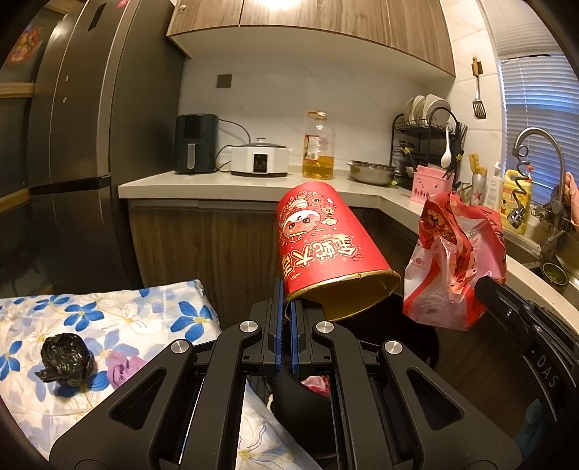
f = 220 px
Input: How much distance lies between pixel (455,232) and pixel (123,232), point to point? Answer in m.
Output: 0.978 m.
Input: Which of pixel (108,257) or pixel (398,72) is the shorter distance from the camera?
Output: Pixel (108,257).
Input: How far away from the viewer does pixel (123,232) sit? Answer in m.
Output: 0.713 m.
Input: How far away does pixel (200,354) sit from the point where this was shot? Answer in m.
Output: 0.067 m.
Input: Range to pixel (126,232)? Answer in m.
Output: 0.726 m.
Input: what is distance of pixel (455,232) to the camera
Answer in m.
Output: 0.143 m.
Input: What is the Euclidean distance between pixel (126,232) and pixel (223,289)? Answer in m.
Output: 0.473 m.
